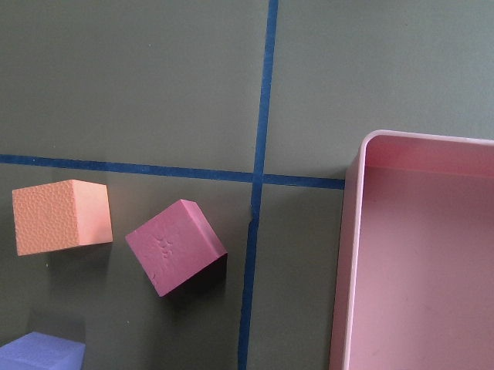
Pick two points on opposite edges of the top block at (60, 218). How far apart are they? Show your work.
True size ≈ 5.8 cm
Edge pixels: (56, 183), (65, 247)
Size in pixels = √((65 − 56)² + (247 − 183)²) = 65 px
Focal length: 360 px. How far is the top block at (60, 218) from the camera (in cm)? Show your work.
Distance = focal length × true size ÷ size in pixels = 360 × 5.8 ÷ 65 = 32.1 cm
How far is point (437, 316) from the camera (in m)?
0.34
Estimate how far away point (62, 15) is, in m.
0.40
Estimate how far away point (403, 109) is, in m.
0.36
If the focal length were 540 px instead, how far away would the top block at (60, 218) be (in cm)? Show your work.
Distance = focal length × true size ÷ size in pixels = 540 × 5.8 ÷ 65 = 48.2 cm
